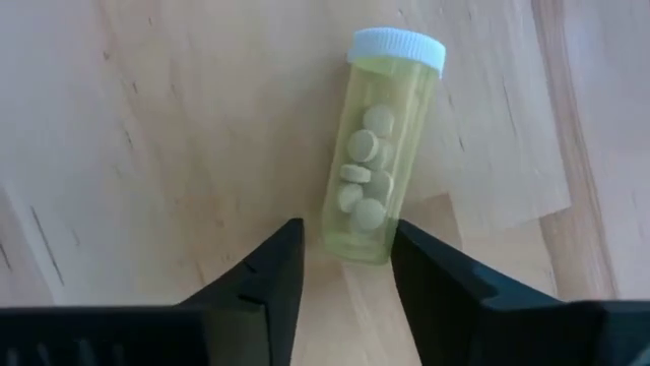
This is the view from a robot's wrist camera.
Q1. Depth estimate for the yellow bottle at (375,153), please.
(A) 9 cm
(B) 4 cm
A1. (A) 9 cm

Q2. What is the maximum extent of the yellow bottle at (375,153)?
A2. 6 cm

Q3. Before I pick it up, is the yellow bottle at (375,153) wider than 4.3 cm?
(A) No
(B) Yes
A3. (A) No

